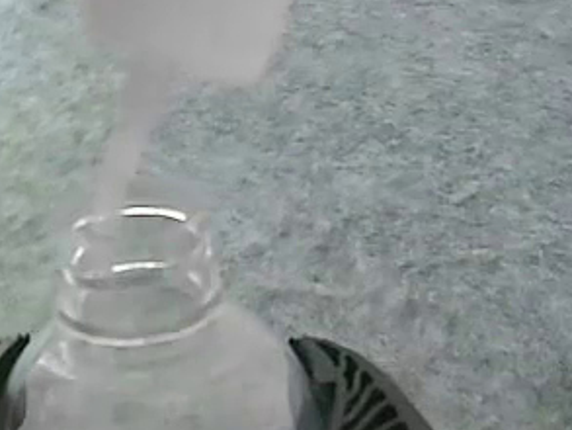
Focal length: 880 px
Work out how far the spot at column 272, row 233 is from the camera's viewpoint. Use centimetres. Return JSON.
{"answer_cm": 31.7}
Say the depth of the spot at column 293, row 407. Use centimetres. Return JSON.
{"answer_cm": 12.2}
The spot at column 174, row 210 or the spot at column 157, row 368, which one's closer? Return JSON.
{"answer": "spot at column 157, row 368"}
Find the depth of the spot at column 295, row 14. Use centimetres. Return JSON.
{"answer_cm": 41.6}
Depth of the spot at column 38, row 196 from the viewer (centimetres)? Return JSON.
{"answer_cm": 32.5}
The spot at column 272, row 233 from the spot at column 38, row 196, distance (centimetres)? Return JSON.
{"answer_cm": 9.0}
